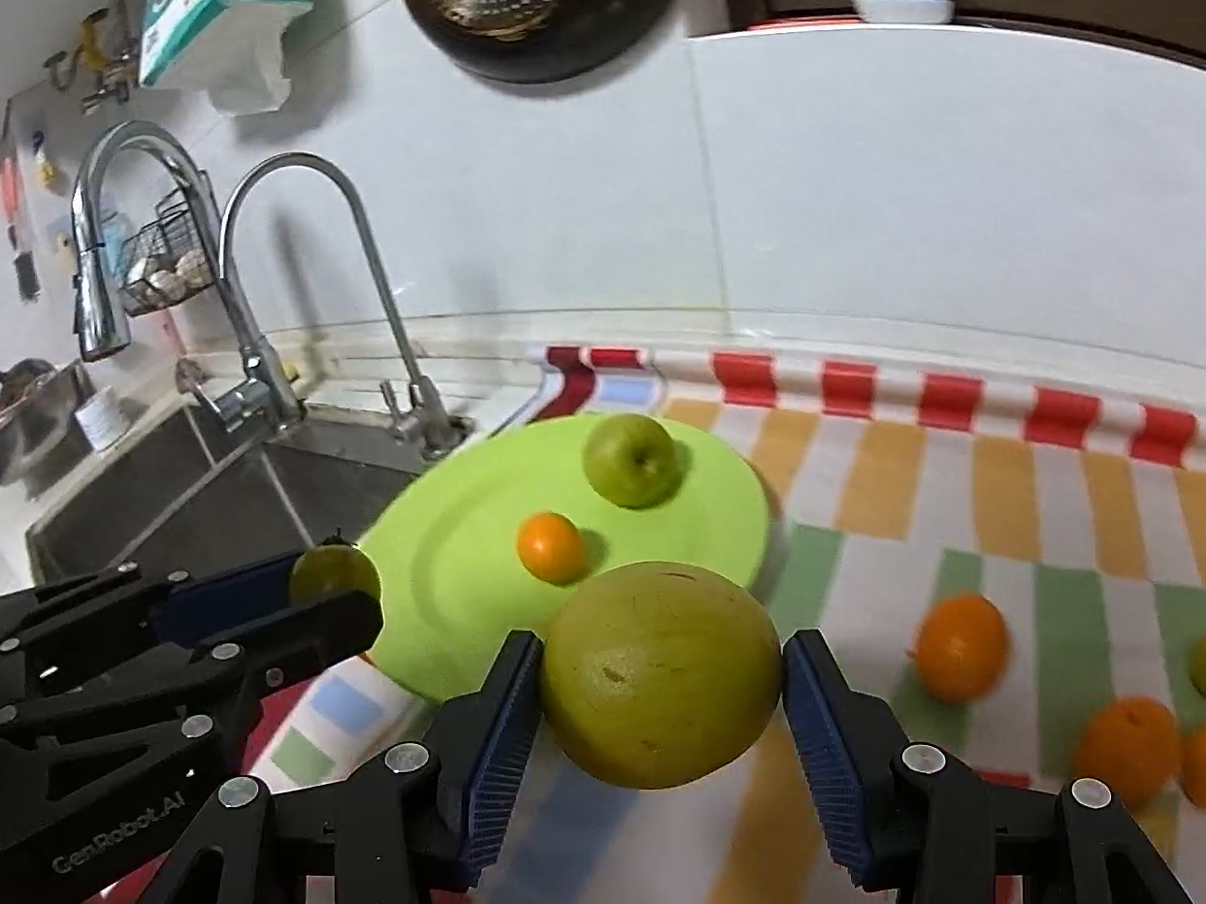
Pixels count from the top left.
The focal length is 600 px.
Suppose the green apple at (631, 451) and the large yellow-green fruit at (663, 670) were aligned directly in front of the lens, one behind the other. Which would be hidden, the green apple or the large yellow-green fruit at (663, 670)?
the green apple
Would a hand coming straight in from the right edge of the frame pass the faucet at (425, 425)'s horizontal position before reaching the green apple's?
no
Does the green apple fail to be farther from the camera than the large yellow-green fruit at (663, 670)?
no
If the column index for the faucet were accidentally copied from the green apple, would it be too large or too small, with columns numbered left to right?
too large
